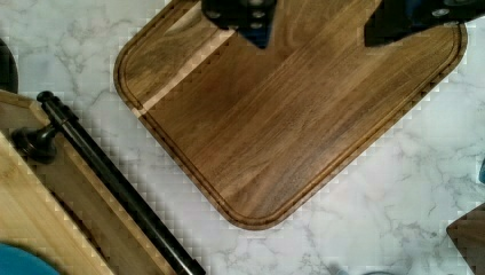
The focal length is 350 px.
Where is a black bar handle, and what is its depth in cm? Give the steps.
Location: (63, 118)
Endpoints: (112, 192), (126, 179)
Size in the image = sqrt((126 - 112)^2 + (192 - 179)^2) = 19 px
Physical size: about 2.0 cm
Depth = focal length * physical size / size in the image = 350 * 2.0 / 19 = 36.8 cm
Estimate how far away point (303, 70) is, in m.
0.45
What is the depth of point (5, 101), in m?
0.43
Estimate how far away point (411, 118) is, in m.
0.45
